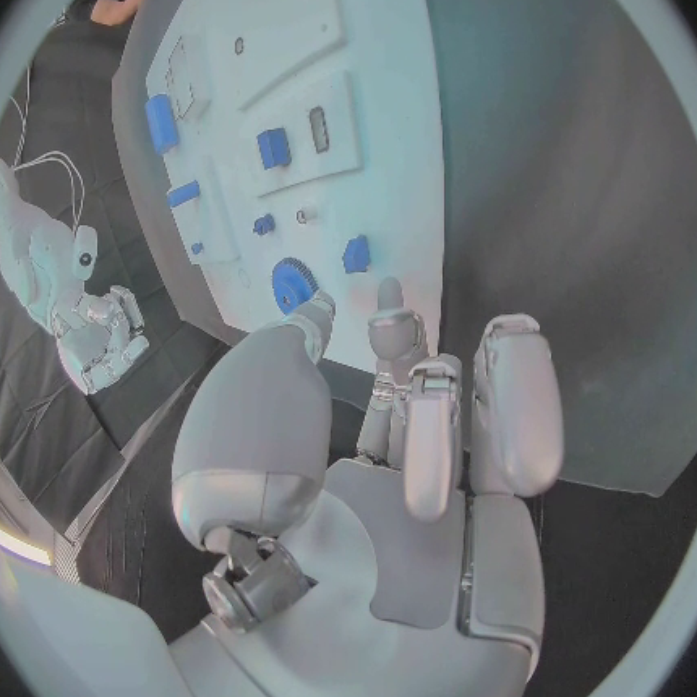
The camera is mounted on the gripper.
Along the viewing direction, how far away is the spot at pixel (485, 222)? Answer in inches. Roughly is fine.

about 4 in

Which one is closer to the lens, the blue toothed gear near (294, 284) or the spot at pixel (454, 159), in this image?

the spot at pixel (454, 159)

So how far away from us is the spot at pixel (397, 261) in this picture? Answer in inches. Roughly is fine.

about 6 in

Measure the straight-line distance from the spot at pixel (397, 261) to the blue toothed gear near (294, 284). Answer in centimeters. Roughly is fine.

about 10 cm

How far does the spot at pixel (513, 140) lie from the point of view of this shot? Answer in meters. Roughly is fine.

about 0.08 m

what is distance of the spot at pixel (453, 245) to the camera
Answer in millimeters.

about 128 mm

